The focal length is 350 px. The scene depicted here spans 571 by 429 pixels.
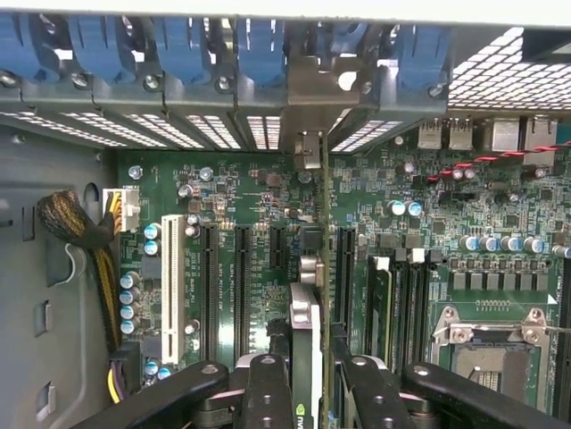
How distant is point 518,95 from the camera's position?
154 millimetres

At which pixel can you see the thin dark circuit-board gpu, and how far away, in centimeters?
(305, 358), 12.8 centimeters

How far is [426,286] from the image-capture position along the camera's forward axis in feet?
0.701

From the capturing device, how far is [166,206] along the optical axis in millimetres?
210

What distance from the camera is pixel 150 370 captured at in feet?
0.687

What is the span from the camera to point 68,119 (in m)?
0.120

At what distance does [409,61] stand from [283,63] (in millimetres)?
33

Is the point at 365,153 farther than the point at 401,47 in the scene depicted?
Yes

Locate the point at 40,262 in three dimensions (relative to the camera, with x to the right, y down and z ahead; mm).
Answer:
(-107, 19, 152)

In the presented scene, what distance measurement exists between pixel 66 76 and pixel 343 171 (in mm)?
150

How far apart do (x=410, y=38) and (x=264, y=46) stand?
1.46 inches

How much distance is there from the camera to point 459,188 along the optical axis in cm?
21.3

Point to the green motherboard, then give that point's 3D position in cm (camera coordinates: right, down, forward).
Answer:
(402, 231), at (7.2, 0.8, 21.5)

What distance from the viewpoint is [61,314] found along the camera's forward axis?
0.167 m

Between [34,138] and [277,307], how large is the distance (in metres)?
0.151

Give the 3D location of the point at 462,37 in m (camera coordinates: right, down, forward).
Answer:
(0.050, -0.050, 0.097)

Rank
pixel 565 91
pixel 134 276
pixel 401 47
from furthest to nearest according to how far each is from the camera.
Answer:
1. pixel 134 276
2. pixel 565 91
3. pixel 401 47

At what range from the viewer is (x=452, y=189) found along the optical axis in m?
0.212
